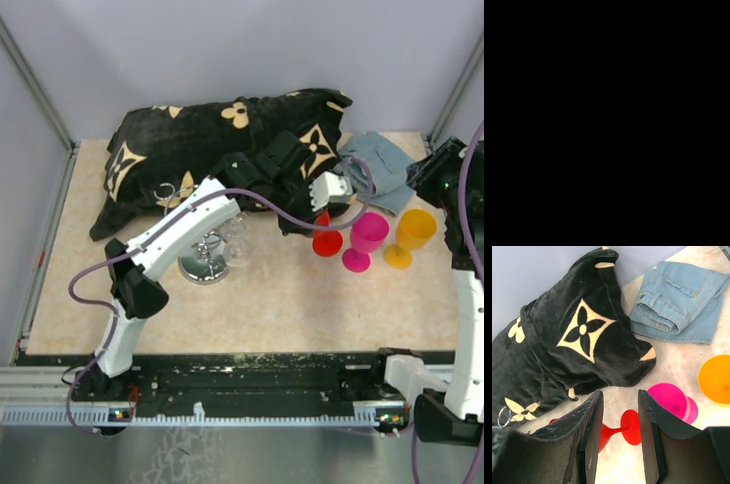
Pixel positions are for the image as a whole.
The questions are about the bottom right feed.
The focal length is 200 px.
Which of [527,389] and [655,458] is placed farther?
[527,389]

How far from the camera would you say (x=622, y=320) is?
1.598 ft

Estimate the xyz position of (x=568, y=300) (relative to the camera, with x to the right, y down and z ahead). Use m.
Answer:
(-0.105, -0.162, 0.495)

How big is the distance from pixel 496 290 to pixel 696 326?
0.59 m

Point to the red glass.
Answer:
(629, 428)

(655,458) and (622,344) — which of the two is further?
(622,344)

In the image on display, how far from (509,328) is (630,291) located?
39.1cm

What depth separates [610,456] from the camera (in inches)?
21.52

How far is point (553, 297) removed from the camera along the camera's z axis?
0.53 m

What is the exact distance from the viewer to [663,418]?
8.7cm

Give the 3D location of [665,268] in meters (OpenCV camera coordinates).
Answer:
(0.162, -0.288, 0.568)

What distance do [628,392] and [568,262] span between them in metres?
0.42

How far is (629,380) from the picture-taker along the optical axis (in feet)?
1.64

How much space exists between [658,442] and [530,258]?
0.61 metres

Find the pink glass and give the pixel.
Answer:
[671,401]

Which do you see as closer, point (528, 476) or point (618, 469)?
point (528, 476)

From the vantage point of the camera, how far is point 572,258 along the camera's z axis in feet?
1.85

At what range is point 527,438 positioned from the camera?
3.8 cm

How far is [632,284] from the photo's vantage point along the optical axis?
2.133 ft
